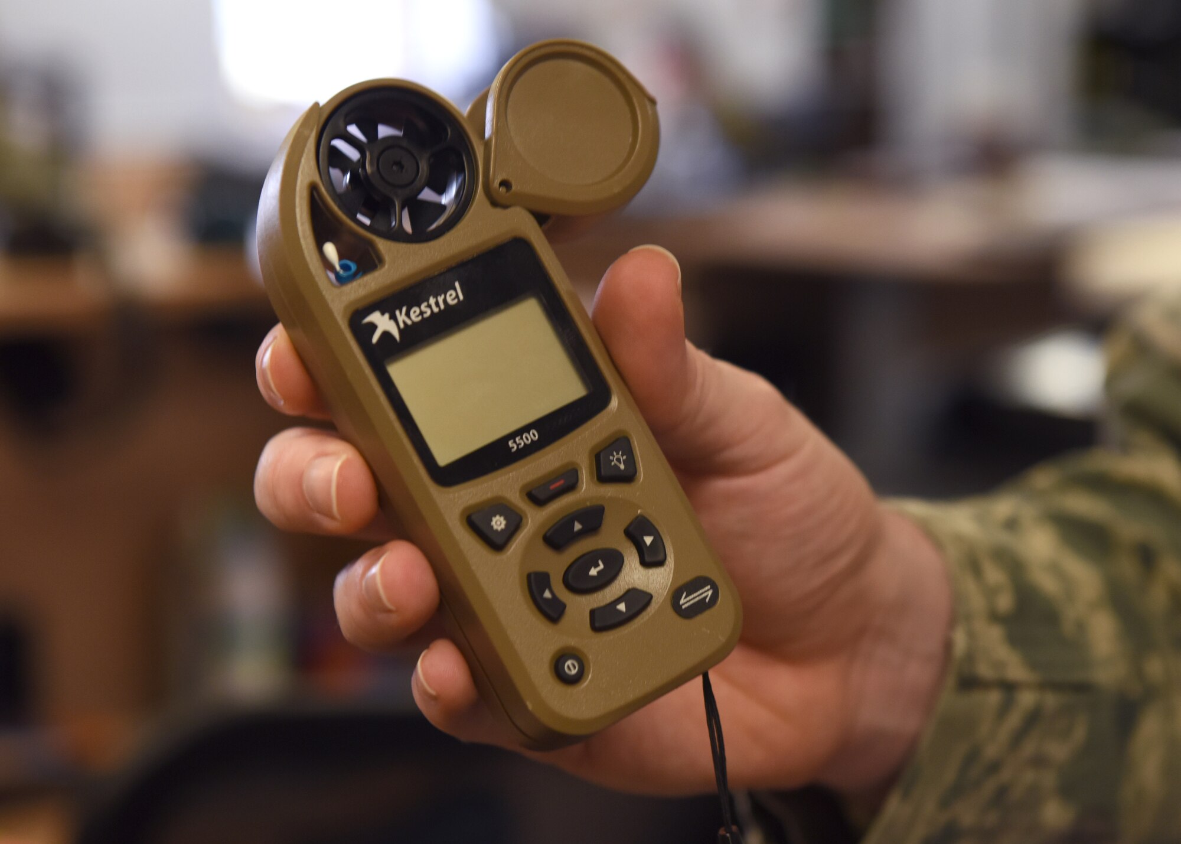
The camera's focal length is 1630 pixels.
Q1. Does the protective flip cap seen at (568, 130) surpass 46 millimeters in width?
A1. No

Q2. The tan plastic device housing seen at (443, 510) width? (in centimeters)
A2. 5.0 centimeters

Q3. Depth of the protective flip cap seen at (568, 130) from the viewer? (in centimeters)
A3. 30.3 centimeters

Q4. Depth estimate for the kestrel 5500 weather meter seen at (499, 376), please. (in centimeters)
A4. 30.4 centimeters

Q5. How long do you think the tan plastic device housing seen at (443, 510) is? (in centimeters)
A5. 12.0 centimeters

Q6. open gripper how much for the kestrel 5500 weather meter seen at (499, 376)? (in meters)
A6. 0.050 meters

